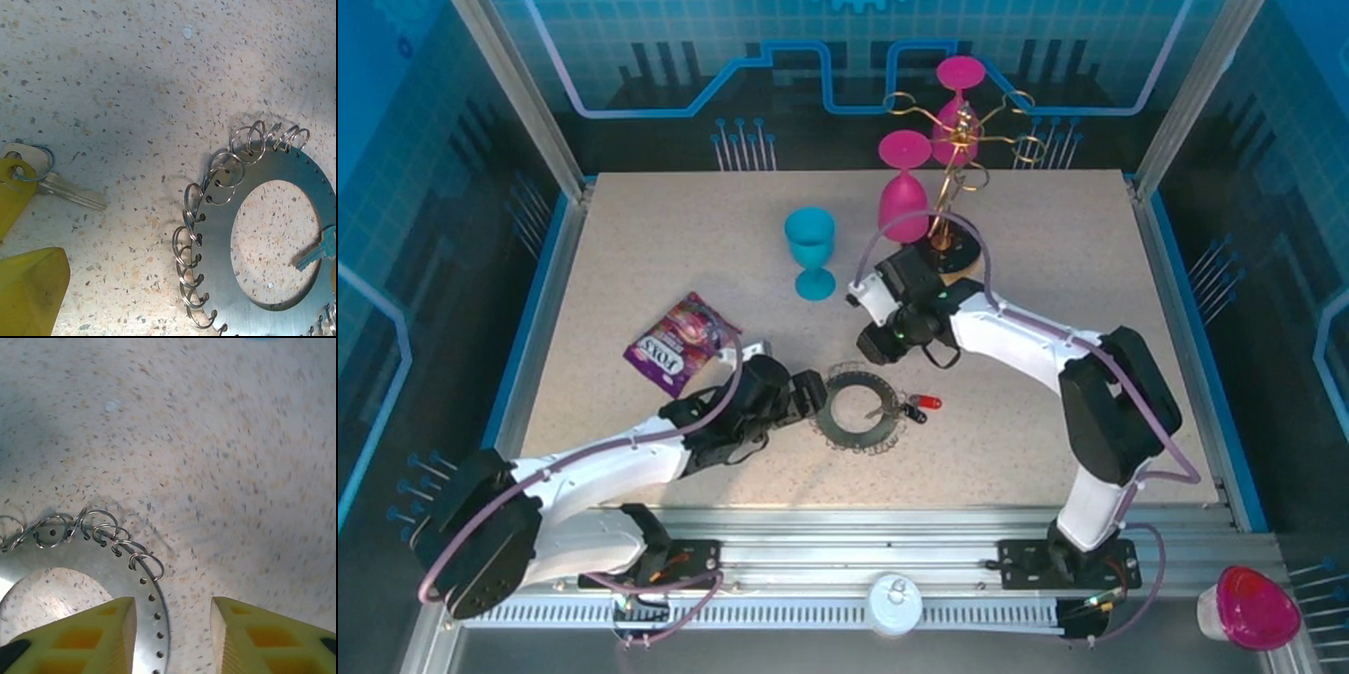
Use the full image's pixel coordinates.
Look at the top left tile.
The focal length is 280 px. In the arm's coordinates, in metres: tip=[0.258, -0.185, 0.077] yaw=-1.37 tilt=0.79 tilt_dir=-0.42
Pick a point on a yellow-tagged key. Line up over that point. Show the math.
Yellow-tagged key: pixel (61, 193)
Where the gripper would land: (136, 241)
Gap right in the image ≈ -0.038 m
Gap up in the image ≈ 0.024 m
Image right, in the arm's axes = (cos(yaw), sin(yaw)) = (cos(-1.37), sin(-1.37)) = (0.199, -0.980)
Image up, in the arm's axes = (-sin(yaw), cos(yaw)) = (0.980, 0.199)
Move = gap right × image right + gap up × image up = -0.038 × (0.199, -0.980) + 0.024 × (0.980, 0.199) = (0.016, 0.042) m
New position = tip + move = (0.258, -0.185) + (0.016, 0.042) = (0.274, -0.143) m
Distance to move = √(0.016² + 0.042²) = 0.045 m
Lined up before the move (within 0.02 m)? 0.045 ≥ 0.02, so no
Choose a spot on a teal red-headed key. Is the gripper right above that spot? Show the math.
Teal red-headed key: pixel (319, 254)
Where the gripper would land: (136, 241)
Gap right in the image ≈ 0.138 m
Gap up in the image ≈ -0.018 m
Image right, in the arm's axes = (cos(yaw), sin(yaw)) = (cos(-1.37), sin(-1.37)) = (0.199, -0.980)
Image up, in the arm's axes = (-sin(yaw), cos(yaw)) = (0.980, 0.199)
Move = gap right × image right + gap up × image up = 0.138 × (0.199, -0.980) + (-0.018) × (0.980, 0.199) = (0.010, -0.139) m
New position = tip + move = (0.258, -0.185) + (0.010, -0.139) = (0.268, -0.324) m
Distance to move = √(0.010² + (-0.139)²) = 0.139 m
Lined up (within 0.02 m)? 0.139 ≥ 0.02, so no
